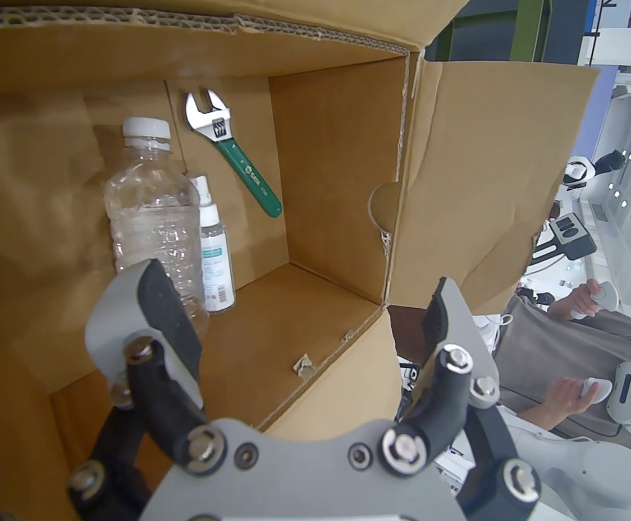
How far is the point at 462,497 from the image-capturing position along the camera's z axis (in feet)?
0.212

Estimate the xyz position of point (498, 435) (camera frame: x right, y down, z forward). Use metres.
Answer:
(0.050, 0.047, 0.070)

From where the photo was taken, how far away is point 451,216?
233 millimetres

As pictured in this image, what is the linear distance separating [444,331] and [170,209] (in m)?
0.189

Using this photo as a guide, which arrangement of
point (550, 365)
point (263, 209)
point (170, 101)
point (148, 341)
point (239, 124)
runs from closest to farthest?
point (148, 341), point (170, 101), point (239, 124), point (263, 209), point (550, 365)

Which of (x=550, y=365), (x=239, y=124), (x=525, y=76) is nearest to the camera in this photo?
(x=525, y=76)

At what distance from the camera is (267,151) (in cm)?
28.4

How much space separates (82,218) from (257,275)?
0.596 ft

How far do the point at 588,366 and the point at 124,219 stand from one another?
1.102 meters

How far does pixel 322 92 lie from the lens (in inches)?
9.13

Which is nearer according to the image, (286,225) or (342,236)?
(342,236)

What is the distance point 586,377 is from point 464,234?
856mm

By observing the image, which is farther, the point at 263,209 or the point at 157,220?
the point at 263,209

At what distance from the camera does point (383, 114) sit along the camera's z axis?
0.209 m

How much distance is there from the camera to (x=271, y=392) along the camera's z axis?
20.2cm

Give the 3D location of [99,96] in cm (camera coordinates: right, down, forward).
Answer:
(-14.5, -11.1, 16.8)

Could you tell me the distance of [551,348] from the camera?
0.779 m

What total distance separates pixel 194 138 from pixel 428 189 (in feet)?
0.665

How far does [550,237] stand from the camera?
387 mm

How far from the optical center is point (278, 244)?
0.338m

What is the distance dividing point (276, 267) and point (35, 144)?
0.807 ft

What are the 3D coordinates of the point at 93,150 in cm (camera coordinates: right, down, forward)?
(-15.3, -7.6, 17.4)

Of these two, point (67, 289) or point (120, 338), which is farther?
point (67, 289)
